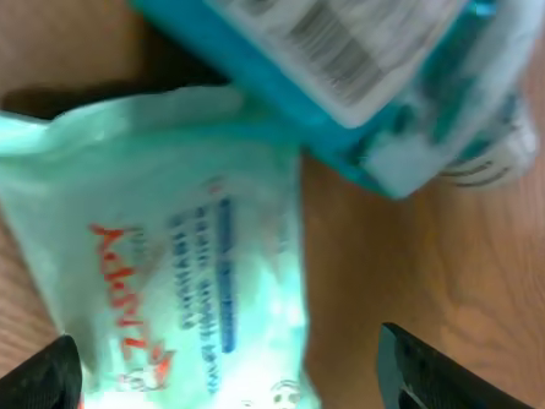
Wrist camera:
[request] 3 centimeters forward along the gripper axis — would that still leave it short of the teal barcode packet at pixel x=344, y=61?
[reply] No
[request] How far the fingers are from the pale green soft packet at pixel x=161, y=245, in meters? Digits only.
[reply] 0.032
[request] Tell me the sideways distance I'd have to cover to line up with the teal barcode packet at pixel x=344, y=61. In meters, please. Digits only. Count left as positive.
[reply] -0.025
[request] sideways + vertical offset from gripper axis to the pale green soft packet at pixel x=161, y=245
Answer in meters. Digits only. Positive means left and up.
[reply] (0.012, 0.029)
